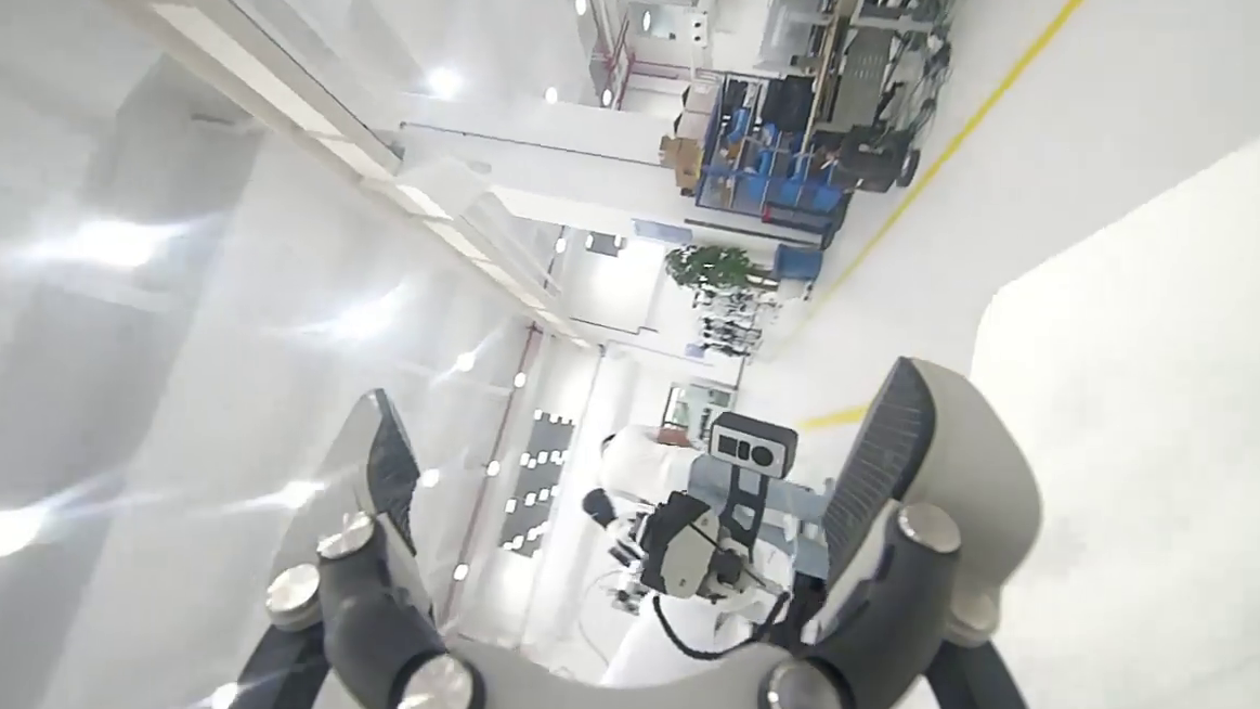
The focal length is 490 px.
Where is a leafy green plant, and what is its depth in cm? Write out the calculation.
Location: (711, 265)
Endpoints: (665, 265), (754, 268)
Apparent size = √((754 − 665)² + (268 − 265)²) = 89 px
Physical size ≈ 114.2 cm
Distance from the camera = focal length × physical size ÷ apparent size = 490 × 114.2 ÷ 89 = 628.7 cm
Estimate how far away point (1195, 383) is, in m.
0.30
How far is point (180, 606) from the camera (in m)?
4.04
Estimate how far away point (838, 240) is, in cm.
517.1
